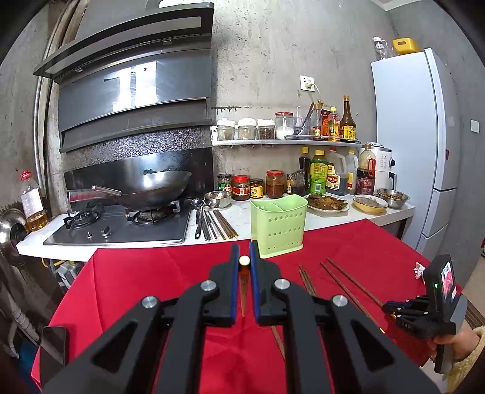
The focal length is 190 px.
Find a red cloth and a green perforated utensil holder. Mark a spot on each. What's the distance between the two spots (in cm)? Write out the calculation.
Red cloth: pixel (243, 360), depth ~ 20.8 cm
Green perforated utensil holder: pixel (276, 220), depth ~ 43.8 cm
Gap in the image plane ~ 21.2 cm
Depth gap = 43.8 - 20.8 = 23.0 cm
Total distance = sqrt(gap in the image plane**2 + depth gap**2) = sqrt(21.2**2 + 23.0**2) = 31.3 cm
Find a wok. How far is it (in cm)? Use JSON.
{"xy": [154, 190], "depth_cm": 55.5}
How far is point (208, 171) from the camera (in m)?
0.902
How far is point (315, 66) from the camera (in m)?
0.792
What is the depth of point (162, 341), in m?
0.052
